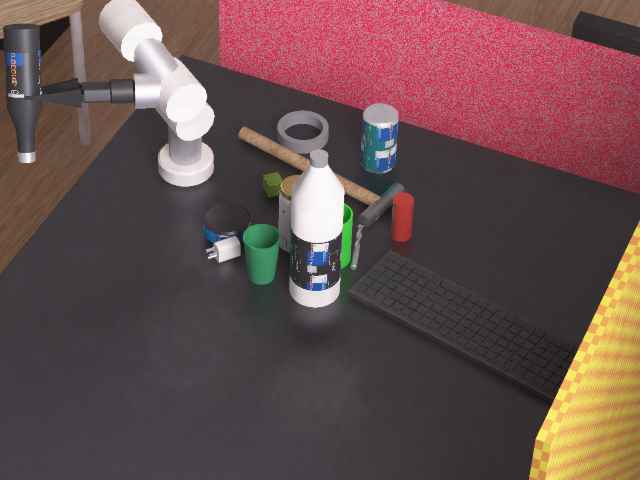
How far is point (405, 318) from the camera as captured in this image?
124.73 inches

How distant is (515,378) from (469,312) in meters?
0.162

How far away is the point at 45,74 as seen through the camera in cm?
506.8

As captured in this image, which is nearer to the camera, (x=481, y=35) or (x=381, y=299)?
(x=381, y=299)

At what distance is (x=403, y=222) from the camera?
10.803ft

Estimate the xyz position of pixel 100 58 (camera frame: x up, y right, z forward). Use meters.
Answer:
(0.503, -0.608, 5.125)

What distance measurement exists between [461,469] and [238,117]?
0.941 metres

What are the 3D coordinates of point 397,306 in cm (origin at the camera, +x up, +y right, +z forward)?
(-11.4, 13.3, 318.4)

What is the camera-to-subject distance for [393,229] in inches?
130.53

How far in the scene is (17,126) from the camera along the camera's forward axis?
10.255 feet

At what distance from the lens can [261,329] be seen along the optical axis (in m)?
3.160

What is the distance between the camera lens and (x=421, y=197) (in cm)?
341.2

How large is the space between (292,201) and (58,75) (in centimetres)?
214.0

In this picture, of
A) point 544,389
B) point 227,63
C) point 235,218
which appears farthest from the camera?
point 227,63

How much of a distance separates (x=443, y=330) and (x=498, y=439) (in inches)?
9.41

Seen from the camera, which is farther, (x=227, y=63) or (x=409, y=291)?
(x=227, y=63)

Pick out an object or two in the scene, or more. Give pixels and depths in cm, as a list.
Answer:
- hammer (350, 187): 339.2 cm

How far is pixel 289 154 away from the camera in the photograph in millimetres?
3452
